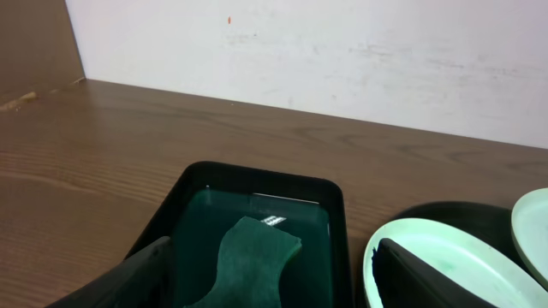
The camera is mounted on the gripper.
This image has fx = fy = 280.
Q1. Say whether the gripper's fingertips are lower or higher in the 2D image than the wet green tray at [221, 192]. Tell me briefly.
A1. The gripper's fingertips are lower in the 2D image.

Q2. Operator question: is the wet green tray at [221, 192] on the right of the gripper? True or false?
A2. False.

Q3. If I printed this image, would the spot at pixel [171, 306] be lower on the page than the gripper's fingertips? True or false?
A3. True.

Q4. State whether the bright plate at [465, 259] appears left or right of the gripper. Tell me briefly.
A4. Confirmed: right.

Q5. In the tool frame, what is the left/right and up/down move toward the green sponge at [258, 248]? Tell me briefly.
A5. Move the gripper 0.017 meters left and 0.119 meters down.

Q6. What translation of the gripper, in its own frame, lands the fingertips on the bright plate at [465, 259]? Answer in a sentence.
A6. The gripper should go 0.197 meters right, 0.152 meters down and 0.139 meters forward.

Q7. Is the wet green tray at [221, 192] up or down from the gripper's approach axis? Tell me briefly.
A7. Move down.

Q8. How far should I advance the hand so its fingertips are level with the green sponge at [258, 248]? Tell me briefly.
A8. Around 0.122 meters forward.

